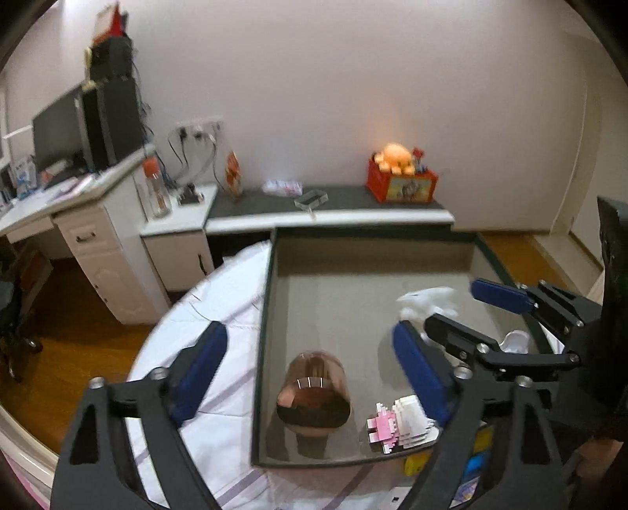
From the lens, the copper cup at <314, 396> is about 11.3 centimeters away.
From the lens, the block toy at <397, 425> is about 13.7 centimeters away.
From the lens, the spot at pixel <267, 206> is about 103.3 centimeters away.
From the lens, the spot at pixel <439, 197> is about 137.3 centimeters away.
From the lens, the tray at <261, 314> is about 17.6 centimeters away.
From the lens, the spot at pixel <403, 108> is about 99.0 centimeters away.
